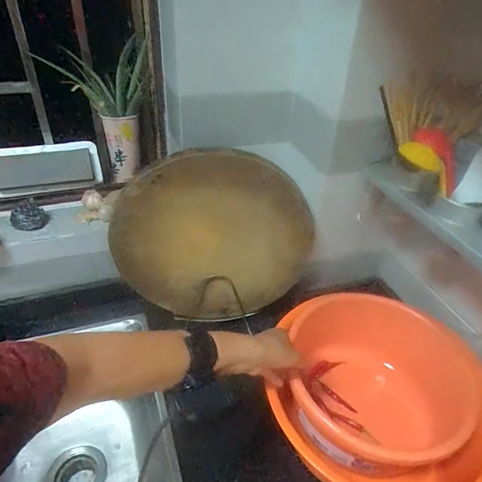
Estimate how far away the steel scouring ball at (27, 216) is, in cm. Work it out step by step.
Endpoints: (9, 218), (50, 218)
Real span ≈ 7.9 cm
Span in the image = 50 − 9 = 41 px
Focal length ≈ 390 px
Depth = focal length × real span ÷ span in the image = 390 × 7.9 ÷ 41 = 75.1 cm
